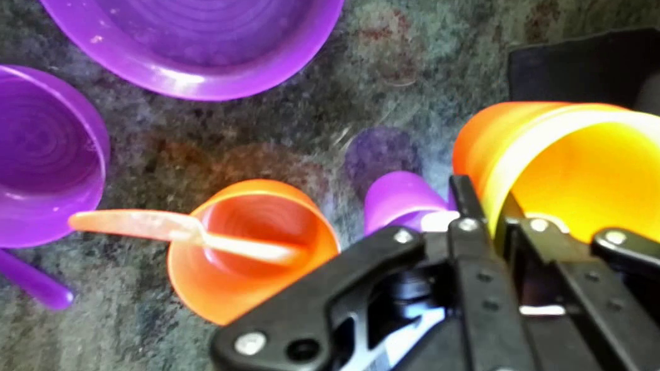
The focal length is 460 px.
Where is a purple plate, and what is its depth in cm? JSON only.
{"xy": [199, 9], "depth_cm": 30.2}
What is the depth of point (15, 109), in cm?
30.5
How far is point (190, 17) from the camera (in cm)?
30.3
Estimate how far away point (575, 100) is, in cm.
38.1
